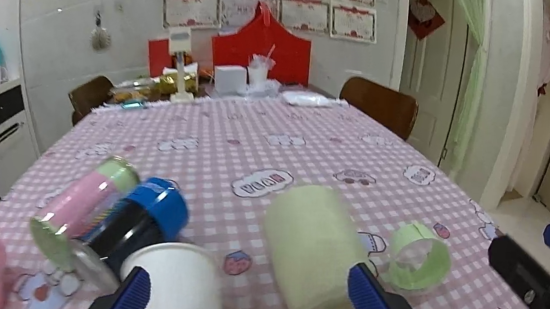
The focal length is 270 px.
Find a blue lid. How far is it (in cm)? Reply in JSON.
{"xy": [166, 206], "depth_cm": 24.1}
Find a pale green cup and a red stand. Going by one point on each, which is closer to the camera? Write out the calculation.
Pale green cup: at (312, 256), depth ≈ 17.9 cm
Red stand: at (232, 49), depth ≈ 99.6 cm
Comparison: 17.9 < 99.6
Answer: pale green cup
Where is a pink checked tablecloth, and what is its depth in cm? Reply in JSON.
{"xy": [246, 147], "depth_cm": 49.3}
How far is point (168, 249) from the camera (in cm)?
17.4
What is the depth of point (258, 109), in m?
0.714
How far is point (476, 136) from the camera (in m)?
1.517
